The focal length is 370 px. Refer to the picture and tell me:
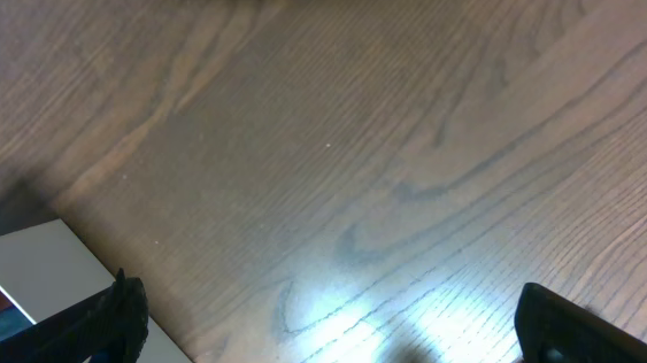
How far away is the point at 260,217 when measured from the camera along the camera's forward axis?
34.0 cm

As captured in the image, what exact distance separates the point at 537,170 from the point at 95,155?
1.299 ft

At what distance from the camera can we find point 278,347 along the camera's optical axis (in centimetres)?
35.3

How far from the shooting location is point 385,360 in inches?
13.76

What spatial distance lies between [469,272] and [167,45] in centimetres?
33.7

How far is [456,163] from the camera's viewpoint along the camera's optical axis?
32.6 centimetres

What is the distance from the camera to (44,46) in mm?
332

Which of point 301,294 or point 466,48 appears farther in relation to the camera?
point 301,294

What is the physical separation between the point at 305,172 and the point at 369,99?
0.086 m

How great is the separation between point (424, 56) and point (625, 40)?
0.562 feet

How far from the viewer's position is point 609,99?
313 millimetres

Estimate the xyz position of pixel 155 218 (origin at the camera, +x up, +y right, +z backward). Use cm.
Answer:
(-3.4, -15.4, -34.5)

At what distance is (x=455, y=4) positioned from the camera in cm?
31.1

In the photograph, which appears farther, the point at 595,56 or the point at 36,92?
the point at 36,92

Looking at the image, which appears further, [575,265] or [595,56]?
[575,265]

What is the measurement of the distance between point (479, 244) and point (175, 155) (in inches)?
11.23

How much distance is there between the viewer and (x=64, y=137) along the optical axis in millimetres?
340

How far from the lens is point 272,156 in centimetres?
33.3

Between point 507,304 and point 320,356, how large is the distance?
7.06 inches

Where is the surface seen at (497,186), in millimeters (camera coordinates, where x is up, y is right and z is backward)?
(-5, 154, -326)

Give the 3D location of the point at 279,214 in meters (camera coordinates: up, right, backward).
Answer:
(-0.029, -0.039, -0.339)
